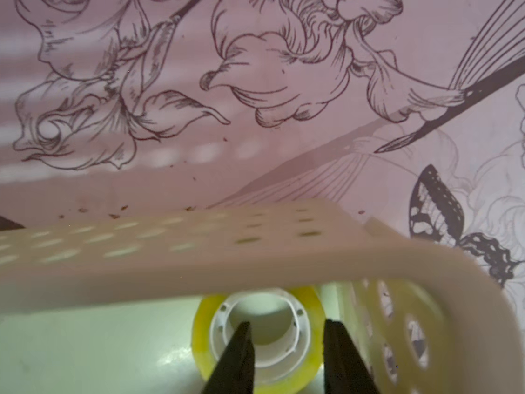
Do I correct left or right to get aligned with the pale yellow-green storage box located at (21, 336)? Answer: Left.
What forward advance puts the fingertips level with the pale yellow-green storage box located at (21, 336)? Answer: 2.0 centimeters.
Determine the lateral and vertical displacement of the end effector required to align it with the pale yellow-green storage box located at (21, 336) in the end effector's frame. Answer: Left by 10.9 centimeters / down by 2.6 centimeters.
